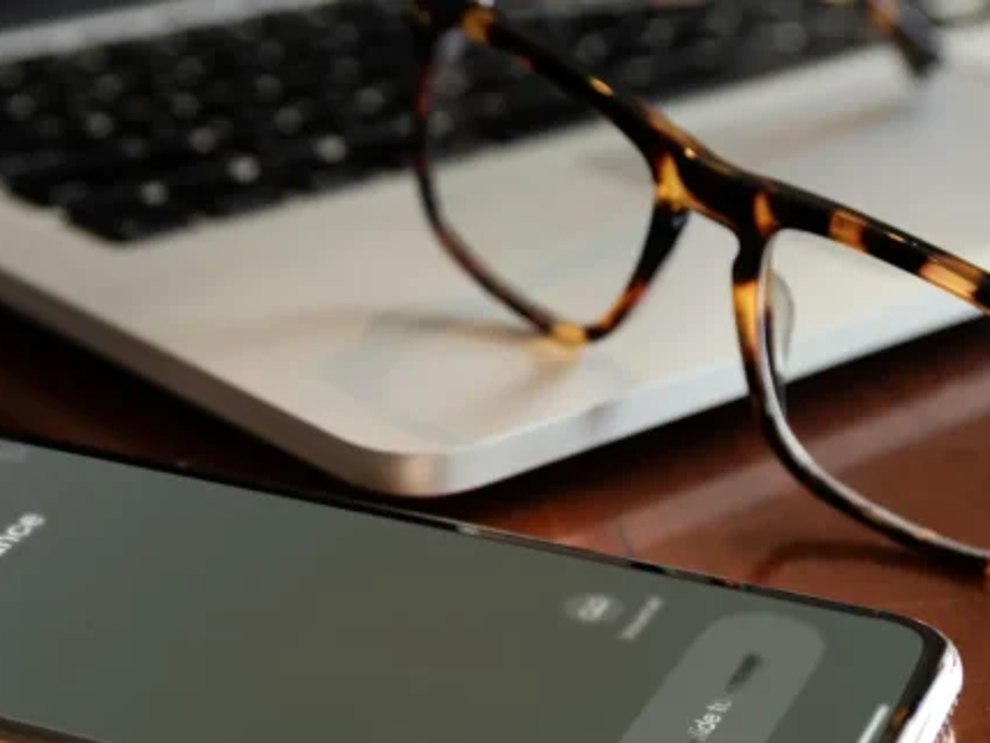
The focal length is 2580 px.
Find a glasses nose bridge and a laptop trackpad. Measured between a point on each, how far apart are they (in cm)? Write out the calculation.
Glasses nose bridge: at (713, 190), depth ≈ 36.0 cm
Laptop trackpad: at (968, 153), depth ≈ 44.7 cm
Offset across the image ≈ 5.5 cm
Depth offset = 44.7 − 36.0 = 8.7 cm
Distance = √(offset across the image² + depth offset²) = √(5.5² + 8.7²) = 10.3 cm
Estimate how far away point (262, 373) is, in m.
0.365
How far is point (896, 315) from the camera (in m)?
0.380
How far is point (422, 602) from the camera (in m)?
0.324
